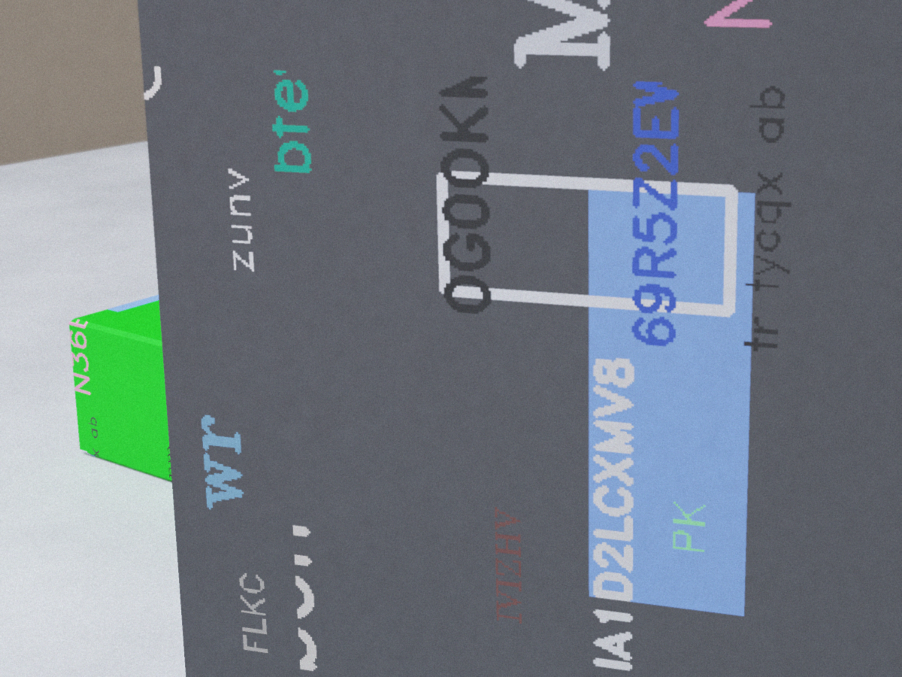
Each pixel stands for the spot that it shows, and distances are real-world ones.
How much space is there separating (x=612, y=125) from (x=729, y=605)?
0.153 feet

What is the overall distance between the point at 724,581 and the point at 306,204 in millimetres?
54

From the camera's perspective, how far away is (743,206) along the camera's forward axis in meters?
0.160

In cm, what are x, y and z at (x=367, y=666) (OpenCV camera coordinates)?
(-0.9, 3.4, 18.7)

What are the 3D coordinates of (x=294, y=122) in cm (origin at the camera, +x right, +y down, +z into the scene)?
(-1.5, -2.0, 17.3)

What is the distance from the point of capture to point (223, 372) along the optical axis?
183mm

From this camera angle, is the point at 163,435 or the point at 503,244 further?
the point at 163,435

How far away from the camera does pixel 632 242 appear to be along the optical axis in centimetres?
16.5

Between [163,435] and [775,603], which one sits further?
[163,435]

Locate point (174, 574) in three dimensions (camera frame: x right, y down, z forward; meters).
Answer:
(-0.047, 0.040, 0.308)

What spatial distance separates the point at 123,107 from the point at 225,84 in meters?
3.711

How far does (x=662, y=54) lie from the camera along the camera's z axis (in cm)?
15.9

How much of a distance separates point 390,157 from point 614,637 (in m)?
0.051

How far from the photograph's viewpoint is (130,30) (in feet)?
12.366

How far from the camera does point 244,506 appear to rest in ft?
0.613

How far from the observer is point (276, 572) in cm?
18.8

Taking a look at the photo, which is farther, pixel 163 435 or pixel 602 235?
pixel 163 435

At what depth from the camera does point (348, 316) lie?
0.580 ft

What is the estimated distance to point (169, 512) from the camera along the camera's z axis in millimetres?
334

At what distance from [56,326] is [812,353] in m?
0.320
